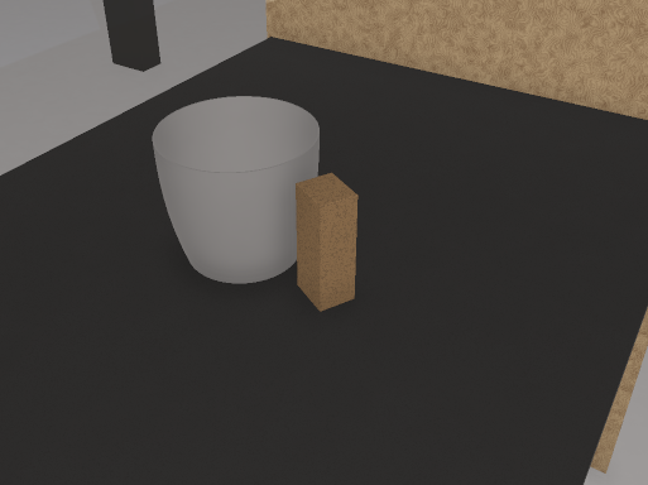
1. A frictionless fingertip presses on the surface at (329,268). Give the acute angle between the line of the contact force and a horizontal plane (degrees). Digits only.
0
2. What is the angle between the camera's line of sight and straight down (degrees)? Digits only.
54
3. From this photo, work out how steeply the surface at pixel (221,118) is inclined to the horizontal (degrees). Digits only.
88
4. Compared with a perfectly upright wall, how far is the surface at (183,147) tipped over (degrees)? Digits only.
4
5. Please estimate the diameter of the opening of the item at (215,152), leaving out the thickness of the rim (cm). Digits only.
20.2
